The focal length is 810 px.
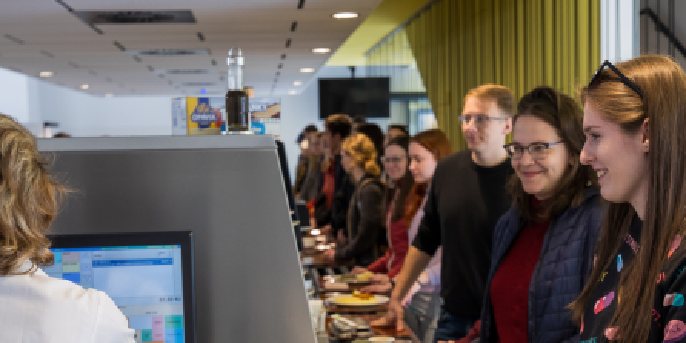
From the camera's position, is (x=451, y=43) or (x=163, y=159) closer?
(x=163, y=159)

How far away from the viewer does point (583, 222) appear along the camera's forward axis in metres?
2.10

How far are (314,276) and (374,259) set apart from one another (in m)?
0.69

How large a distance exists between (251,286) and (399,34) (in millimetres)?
10569

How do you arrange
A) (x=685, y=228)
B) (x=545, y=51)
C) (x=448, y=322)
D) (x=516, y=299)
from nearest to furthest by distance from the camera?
(x=685, y=228) → (x=516, y=299) → (x=448, y=322) → (x=545, y=51)

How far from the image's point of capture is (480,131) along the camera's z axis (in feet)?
10.2

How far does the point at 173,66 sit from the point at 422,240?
6.16 m

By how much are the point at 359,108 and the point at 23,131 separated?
11.9 m

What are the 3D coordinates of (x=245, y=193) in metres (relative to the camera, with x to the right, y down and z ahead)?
(-0.23, 0.05, 2.00)

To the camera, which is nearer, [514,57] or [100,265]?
[100,265]

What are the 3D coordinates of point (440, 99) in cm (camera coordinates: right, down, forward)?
(113, -83, 928)

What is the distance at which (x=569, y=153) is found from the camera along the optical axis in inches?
87.4

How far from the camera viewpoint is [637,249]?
4.73 feet

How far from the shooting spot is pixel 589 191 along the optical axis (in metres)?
2.16

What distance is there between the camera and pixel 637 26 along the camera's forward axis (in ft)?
14.1

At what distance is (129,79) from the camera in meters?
10.6

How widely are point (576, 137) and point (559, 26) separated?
10.4ft

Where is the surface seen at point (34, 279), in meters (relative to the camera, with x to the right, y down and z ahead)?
(-0.47, 0.17, 1.29)

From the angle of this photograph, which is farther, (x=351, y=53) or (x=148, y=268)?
(x=351, y=53)

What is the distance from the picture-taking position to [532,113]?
7.48 feet

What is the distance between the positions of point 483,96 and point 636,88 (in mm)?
1761

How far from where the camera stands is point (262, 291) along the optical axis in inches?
79.2

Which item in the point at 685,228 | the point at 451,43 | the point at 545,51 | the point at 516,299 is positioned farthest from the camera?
the point at 451,43
